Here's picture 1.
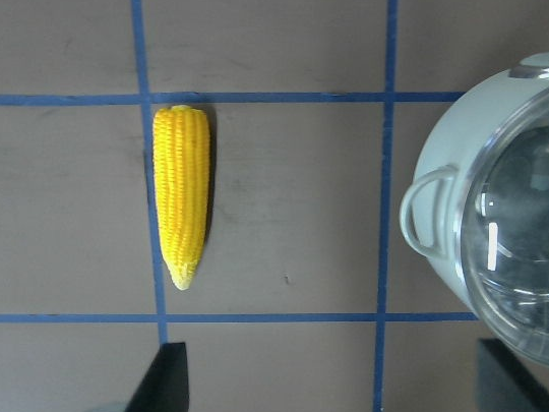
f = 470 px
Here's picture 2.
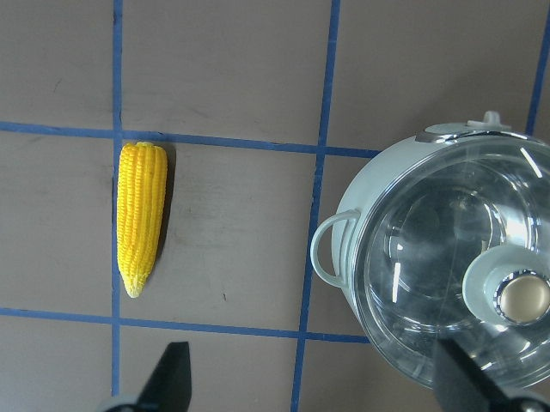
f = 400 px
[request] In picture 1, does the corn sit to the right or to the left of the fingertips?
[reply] Left.
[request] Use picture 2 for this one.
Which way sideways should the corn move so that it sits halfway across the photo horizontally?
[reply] Right.
